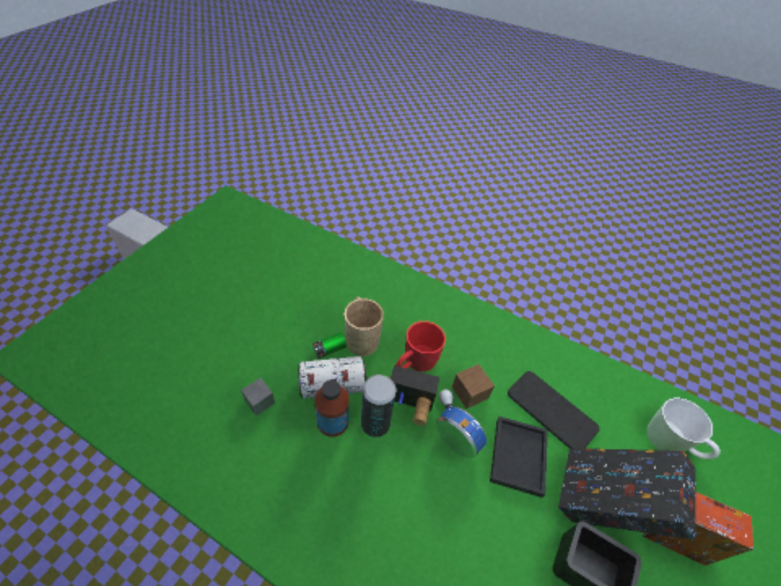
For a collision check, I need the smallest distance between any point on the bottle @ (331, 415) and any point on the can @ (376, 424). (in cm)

2.2

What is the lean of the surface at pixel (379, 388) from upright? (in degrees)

90

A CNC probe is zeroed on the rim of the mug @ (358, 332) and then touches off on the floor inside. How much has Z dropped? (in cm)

9.0

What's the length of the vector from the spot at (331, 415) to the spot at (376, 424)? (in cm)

8.0

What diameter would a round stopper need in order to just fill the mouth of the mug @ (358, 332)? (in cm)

6.7

